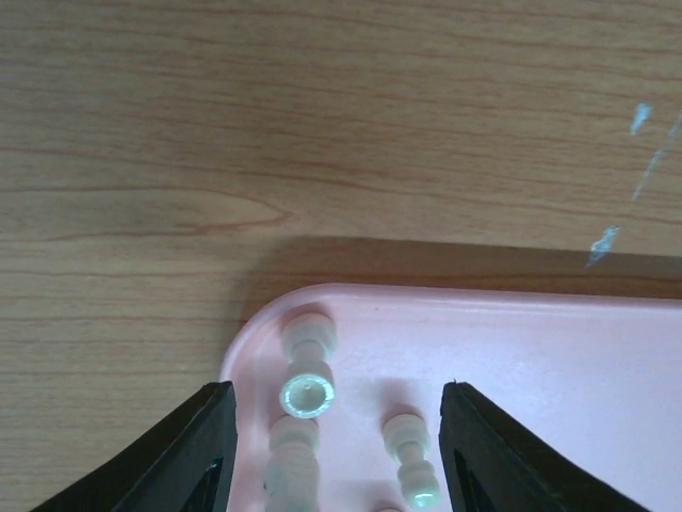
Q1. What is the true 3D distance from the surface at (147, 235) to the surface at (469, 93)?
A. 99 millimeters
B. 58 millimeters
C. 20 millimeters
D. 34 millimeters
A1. A.

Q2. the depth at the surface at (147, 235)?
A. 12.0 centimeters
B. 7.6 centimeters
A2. A.

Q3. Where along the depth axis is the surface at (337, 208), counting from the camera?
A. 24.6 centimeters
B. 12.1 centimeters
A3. B.

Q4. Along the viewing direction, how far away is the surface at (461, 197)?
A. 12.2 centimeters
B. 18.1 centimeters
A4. A.

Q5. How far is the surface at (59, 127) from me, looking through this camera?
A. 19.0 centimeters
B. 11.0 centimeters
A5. B.

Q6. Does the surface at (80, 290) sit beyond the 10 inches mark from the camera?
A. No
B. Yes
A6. A.

